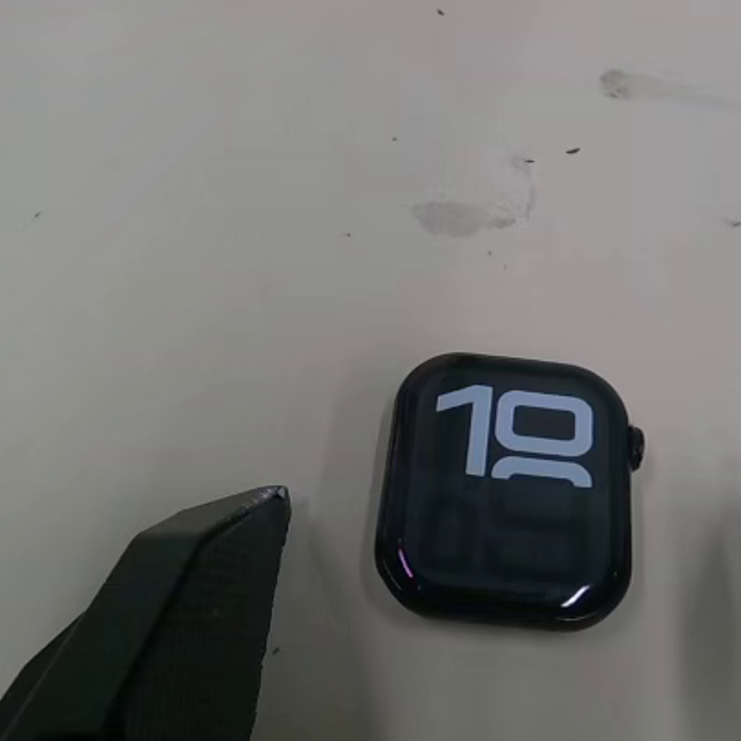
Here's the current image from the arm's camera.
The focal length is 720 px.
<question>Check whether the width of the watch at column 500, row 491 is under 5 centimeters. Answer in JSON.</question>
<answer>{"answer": true}</answer>
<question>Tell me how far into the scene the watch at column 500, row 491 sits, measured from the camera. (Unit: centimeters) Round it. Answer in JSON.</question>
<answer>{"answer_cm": 10}</answer>
